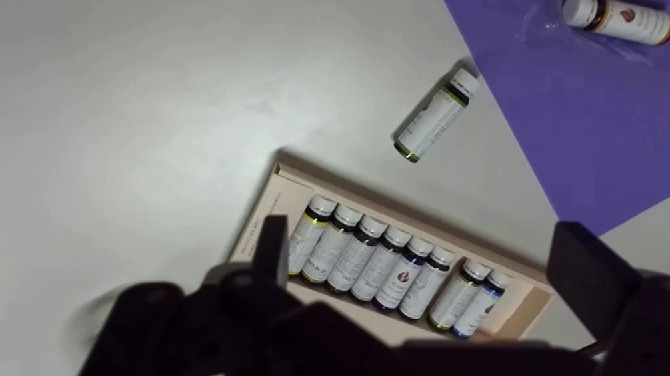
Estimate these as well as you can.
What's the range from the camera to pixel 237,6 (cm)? 33.8
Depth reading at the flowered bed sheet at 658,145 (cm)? not in this picture
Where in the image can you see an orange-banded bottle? 634,22
